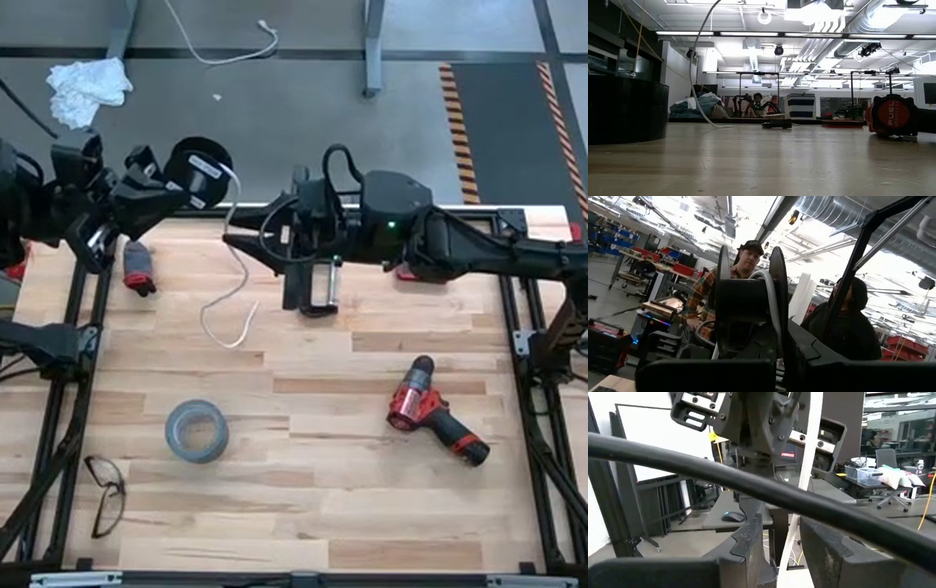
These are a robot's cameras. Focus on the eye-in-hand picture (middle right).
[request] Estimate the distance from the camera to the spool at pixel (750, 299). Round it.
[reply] 0.1 metres
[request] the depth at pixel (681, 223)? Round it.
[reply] 5.0 metres
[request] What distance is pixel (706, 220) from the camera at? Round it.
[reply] 4.9 metres
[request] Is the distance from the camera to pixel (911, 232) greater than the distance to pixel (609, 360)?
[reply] yes
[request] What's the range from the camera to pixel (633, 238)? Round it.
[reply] 4.9 metres
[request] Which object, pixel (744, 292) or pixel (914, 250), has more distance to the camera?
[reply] pixel (914, 250)
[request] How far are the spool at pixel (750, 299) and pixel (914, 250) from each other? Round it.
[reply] 3.4 metres
